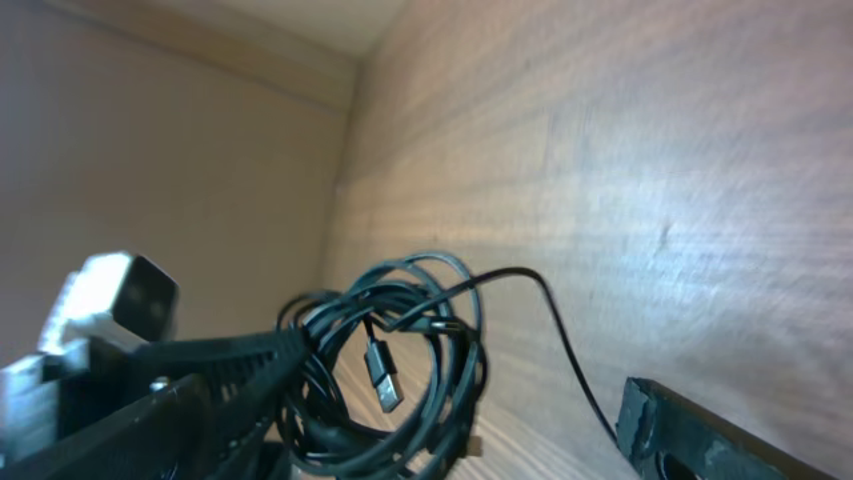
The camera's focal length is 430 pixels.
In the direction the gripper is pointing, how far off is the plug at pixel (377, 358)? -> The plug at pixel (377, 358) is 79 millimetres ahead.
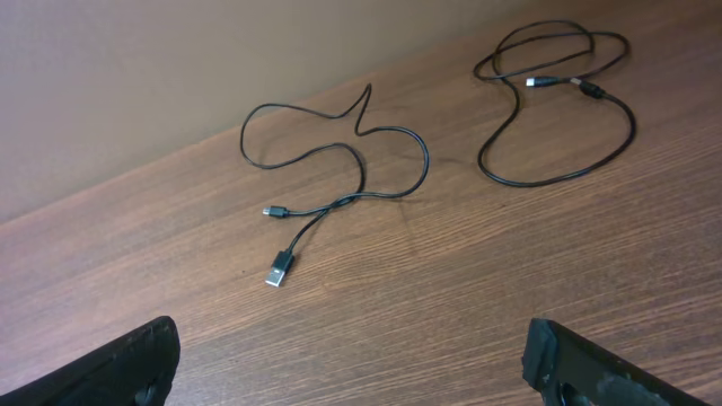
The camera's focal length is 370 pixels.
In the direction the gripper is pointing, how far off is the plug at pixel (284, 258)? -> The plug at pixel (284, 258) is 183 millimetres ahead.
